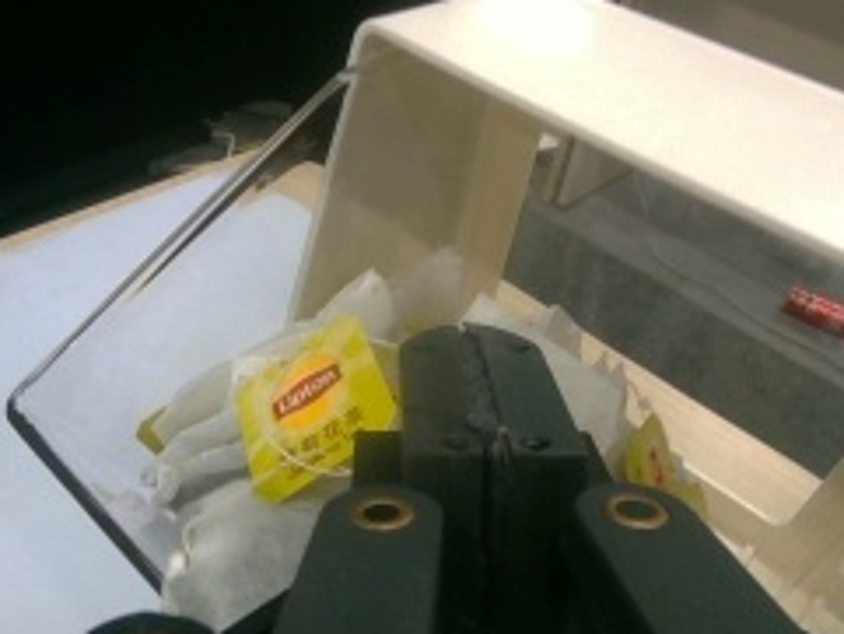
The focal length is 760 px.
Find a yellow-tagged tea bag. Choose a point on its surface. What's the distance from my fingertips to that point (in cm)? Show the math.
Where the fingertips would meet: at (451, 380), depth ≈ 11.2 cm
Yellow-tagged tea bag: at (316, 397), depth ≈ 13.9 cm
Forward = object depth - fingertip depth = 13.9 - 11.2 = 2.7 cm
Right of the fingertips ≈ -2.2 cm
Down from the fingertips ≈ 0.5 cm
Total distance = √(forward² + right² + down²) = √(2.7² + (-2.2)² + 0.5²) = 3.5 cm
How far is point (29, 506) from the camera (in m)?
0.34
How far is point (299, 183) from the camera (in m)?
0.16
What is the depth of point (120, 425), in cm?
15.2
